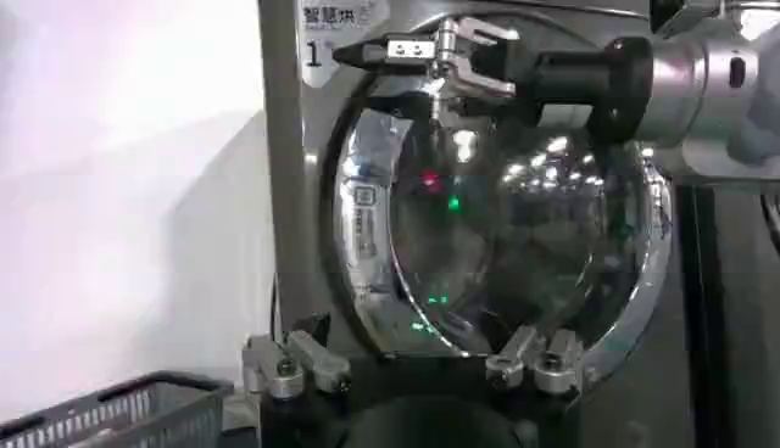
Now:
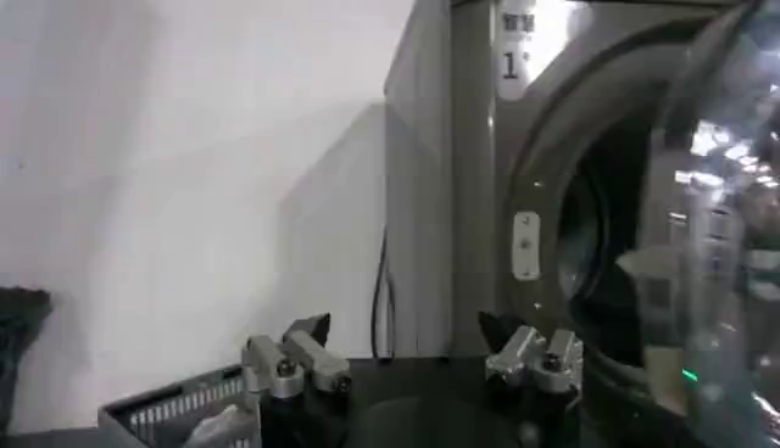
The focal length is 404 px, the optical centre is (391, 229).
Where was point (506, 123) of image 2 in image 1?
[315, 112]
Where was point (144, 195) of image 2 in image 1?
[0, 215]
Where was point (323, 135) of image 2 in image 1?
[209, 143]
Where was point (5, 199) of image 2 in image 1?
out of view
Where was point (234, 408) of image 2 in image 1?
[108, 432]
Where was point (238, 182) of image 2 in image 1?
[116, 195]
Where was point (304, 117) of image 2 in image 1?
[187, 125]
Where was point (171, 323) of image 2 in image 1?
[41, 353]
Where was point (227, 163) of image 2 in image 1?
[102, 176]
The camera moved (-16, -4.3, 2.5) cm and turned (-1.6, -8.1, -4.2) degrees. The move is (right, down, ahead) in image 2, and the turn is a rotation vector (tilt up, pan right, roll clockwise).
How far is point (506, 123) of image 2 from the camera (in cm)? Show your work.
Match in image 1: (315, 112)
Lens distortion: small
Without the rotation = (315, 112) rotated by (1.6, 8.1, 4.2) degrees = (382, 98)
Disparity in x = 382 - 506 = -124 px
Pixels from centre = 382 - 391 = -9 px
Depth = (focal length * move right - pixels from centre * move ahead) / disparity = (404 * (-16) - (-9) * 2.5) / (-124) = (-6464 - (-22.5)) / (-124) = -6441.5 / (-124) = 51.9 cm
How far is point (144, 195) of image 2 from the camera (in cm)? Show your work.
Match in image 1: (0, 215)
Lens distortion: small
Without the rotation = (0, 215) rotated by (1.6, 8.1, 4.2) degrees = (99, 182)
Disparity in x = 99 - 144 = -45 px
Pixels from centre = 99 - 391 = -292 px
Depth = (focal length * move right - pixels from centre * move ahead) / disparity = (404 * (-16) - (-292) * 2.5) / (-45) = (-6464 - (-730)) / (-45) = -5734 / (-45) = 127.4 cm
